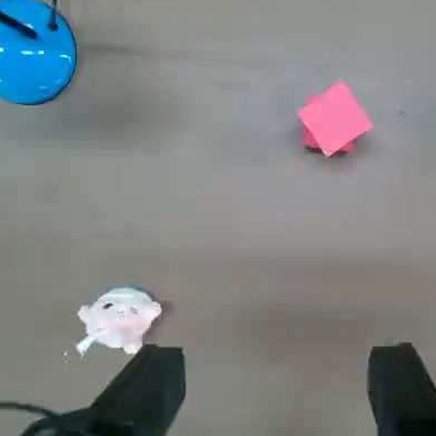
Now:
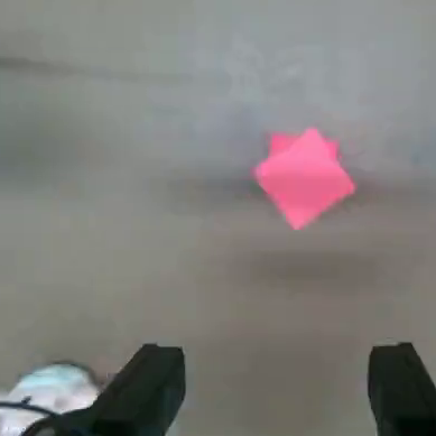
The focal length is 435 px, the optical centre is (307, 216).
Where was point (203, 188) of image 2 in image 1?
[253, 149]
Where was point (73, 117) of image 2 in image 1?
[156, 91]
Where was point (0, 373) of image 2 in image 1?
[79, 299]
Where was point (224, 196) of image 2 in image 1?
[269, 156]
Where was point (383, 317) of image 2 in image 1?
[395, 261]
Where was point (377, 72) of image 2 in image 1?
[391, 61]
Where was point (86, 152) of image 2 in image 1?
[164, 119]
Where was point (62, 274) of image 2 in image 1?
[136, 216]
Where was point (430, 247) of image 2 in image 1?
[434, 202]
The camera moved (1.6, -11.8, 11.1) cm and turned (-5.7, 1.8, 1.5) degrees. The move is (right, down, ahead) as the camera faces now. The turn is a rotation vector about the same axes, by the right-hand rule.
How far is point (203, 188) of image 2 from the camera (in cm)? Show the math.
Same point in image 1: (253, 149)
Lens distortion: small
With the camera's turn undone = (253, 149) rotated by (5.7, -1.8, -1.5) degrees = (235, 105)
Shift in y = 105 − 188 = -83 px
Pixels from centre = 105 − 216 = -111 px
Depth = (focal length × move down − pixels from centre × move ahead) ÷ shift = (435 × (-11.8) − (-111) × 11.1) ÷ (-83) = (-5133 − (-1232.1)) ÷ (-83) = -3900.9 ÷ (-83) = 47.0 cm
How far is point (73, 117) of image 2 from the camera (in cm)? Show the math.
Same point in image 1: (156, 91)
Lens distortion: small
With the camera's turn undone = (156, 91) rotated by (5.7, -1.8, -1.5) degrees = (131, 45)
Shift in y = 45 − 117 = -72 px
Pixels from centre = 45 − 216 = -171 px
Depth = (focal length × move down − pixels from centre × move ahead) ÷ shift = (435 × (-11.8) − (-171) × 11.1) ÷ (-72) = (-5133 − (-1898.1)) ÷ (-72) = -3234.9 ÷ (-72) = 44.9 cm
